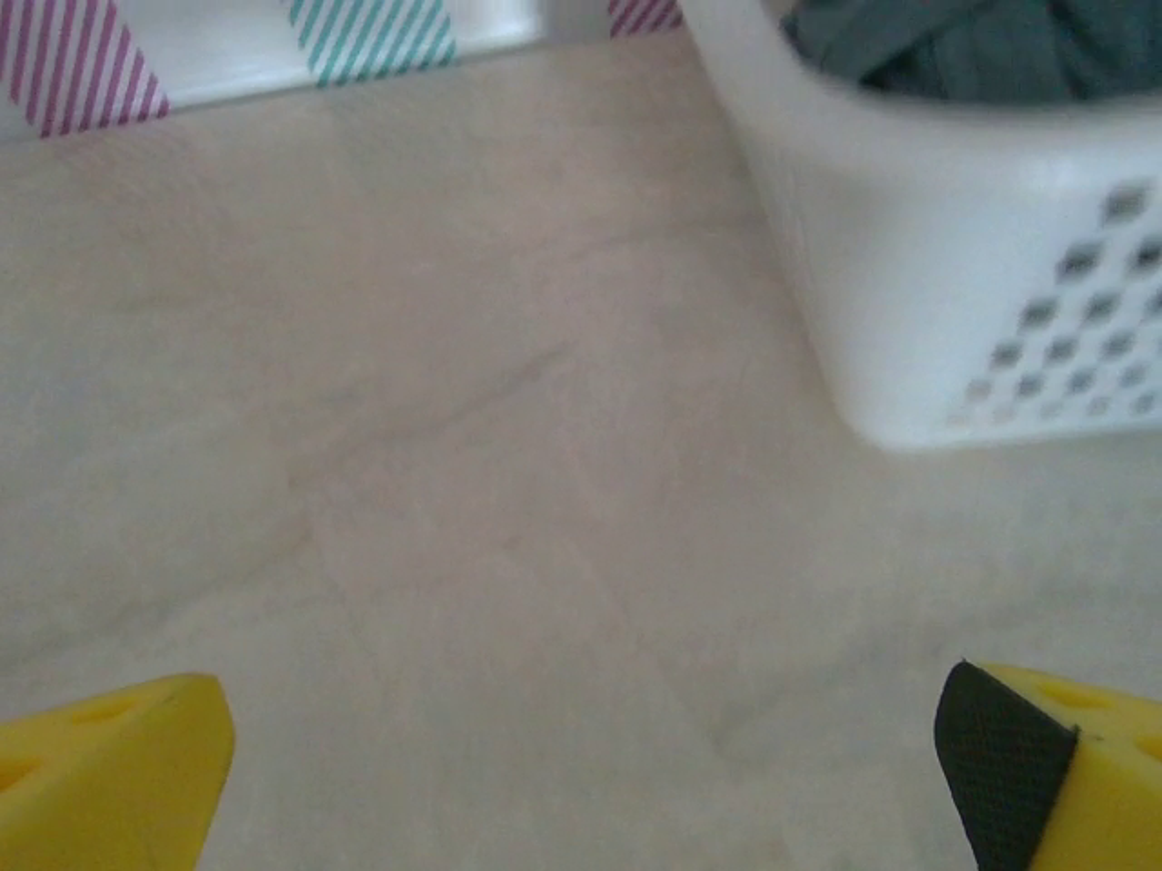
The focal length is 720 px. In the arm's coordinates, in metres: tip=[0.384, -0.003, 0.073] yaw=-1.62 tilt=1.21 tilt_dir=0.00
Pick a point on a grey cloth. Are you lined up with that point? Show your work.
Grey cloth: pixel (981, 46)
Where the gripper would land if it went straight down: (625, 831)
Gap right in the image ≈ 0.131 m
Gap up in the image ≈ 0.211 m
Image right, in the arm's axes = (cos(yaw), sin(yaw)) = (cos(-1.62), sin(-1.62)) = (-0.049, -0.999)
Image up, in the arm's axes = (-sin(yaw), cos(yaw)) = (0.999, -0.049)
Move = gap right × image right + gap up × image up = 0.131 × (-0.049, -0.999) + 0.211 × (0.999, -0.049) = (0.204, -0.141) m
Goal = tip + move = (0.384, -0.003) + (0.204, -0.141) = (0.588, -0.144) m
Distance to move = √(0.204² + (-0.141)²) = 0.248 m
Lined up (within 0.02 m)? 0.248 ≥ 0.02, so no
